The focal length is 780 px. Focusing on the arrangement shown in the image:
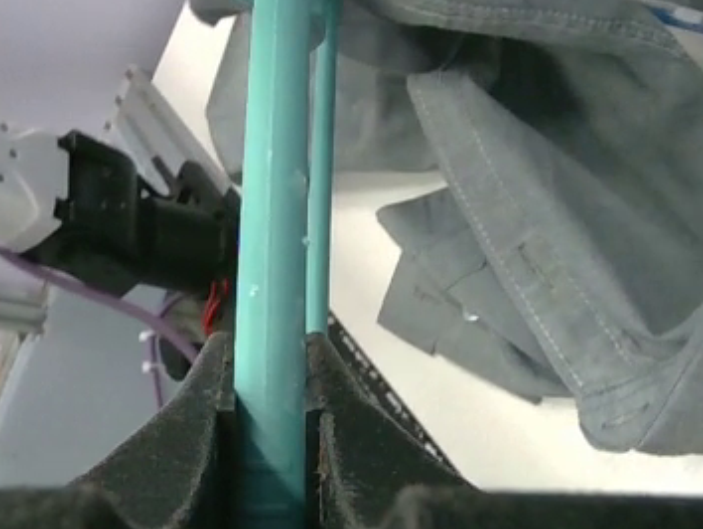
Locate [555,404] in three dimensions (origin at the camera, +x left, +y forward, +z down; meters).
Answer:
(-0.087, 0.347, 0.061)

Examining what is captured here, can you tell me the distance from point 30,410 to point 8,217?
456 millimetres

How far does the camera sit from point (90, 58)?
2.405 ft

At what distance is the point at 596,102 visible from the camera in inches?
13.05

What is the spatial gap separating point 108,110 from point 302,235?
0.713 metres

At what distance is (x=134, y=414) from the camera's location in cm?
63.0

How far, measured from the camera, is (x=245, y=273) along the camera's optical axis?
0.117 meters

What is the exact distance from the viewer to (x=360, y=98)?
1.389 ft

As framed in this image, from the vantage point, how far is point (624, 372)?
27.9cm

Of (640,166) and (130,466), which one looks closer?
(130,466)

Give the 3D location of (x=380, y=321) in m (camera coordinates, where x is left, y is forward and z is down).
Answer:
(-0.015, 0.439, 0.032)

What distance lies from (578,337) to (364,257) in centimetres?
18.7

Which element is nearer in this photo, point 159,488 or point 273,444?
point 159,488

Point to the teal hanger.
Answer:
[279,158]

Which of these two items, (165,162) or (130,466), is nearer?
(130,466)

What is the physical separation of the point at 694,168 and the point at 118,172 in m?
0.333

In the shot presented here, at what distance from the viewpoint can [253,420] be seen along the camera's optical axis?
10.6cm

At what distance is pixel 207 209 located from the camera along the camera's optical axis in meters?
0.572
